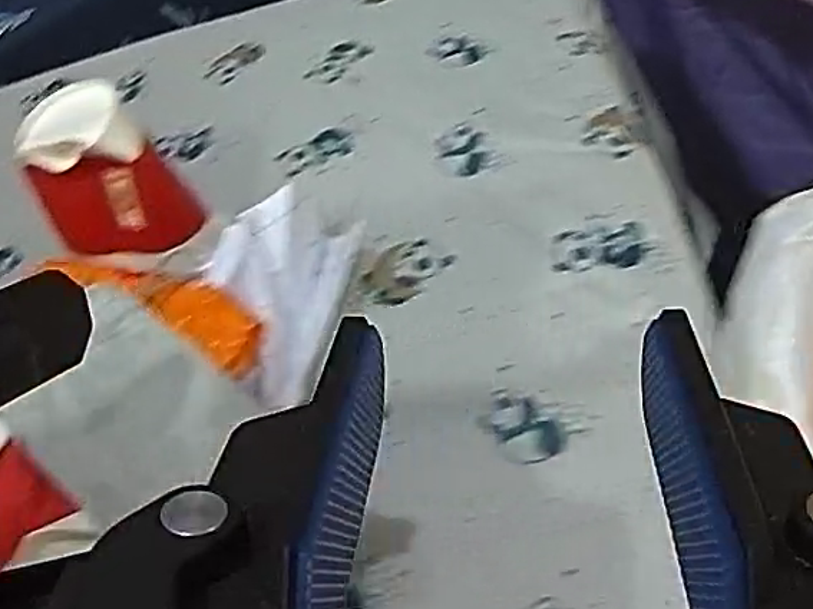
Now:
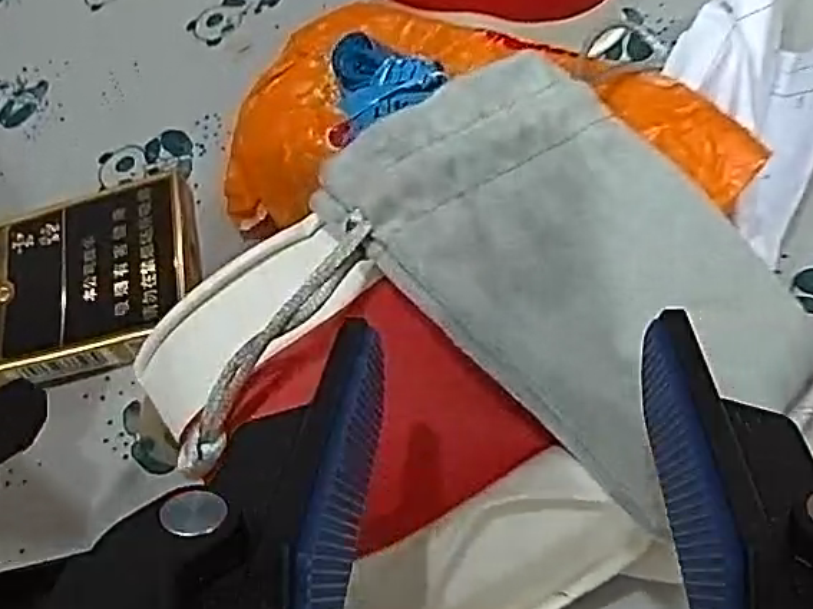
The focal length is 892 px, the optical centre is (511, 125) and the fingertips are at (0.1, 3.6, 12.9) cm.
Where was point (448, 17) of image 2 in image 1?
[103, 260]
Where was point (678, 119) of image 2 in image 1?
[199, 310]
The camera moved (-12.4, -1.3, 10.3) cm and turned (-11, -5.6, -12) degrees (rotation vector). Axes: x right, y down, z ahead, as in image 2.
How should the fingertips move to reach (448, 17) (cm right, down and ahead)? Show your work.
Match in image 1: (103, 260)
Lens distortion: too large to triangulate
Depth ≈ 27.5 cm
Right of the camera = (x - centre x) * depth / focal length = (448 - 511) * 27.5 / 892 = -1.9 cm
Down from the camera = (y - centre y) * depth / focal length = (17 - 125) * 27.5 / 892 = -3.3 cm
From the fingertips = (right, down, depth) - fingertips = (-1.9, -3.3, 27.5) - (0.1, 3.6, 12.9) = (-2.0, -6.9, 14.6) cm
Between the fingers? no
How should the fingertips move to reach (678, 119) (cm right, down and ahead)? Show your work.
Match in image 1: (199, 310)
Lens distortion: too large to triangulate
Depth ≈ 20.7 cm
Right of the camera = (x - centre x) * depth / focal length = (678 - 511) * 20.7 / 892 = 3.9 cm
Down from the camera = (y - centre y) * depth / focal length = (119 - 125) * 20.7 / 892 = -0.1 cm
From the fingertips = (right, down, depth) - fingertips = (3.9, -0.1, 20.7) - (0.1, 3.6, 12.9) = (3.8, -3.7, 7.8) cm
Between the fingers? no
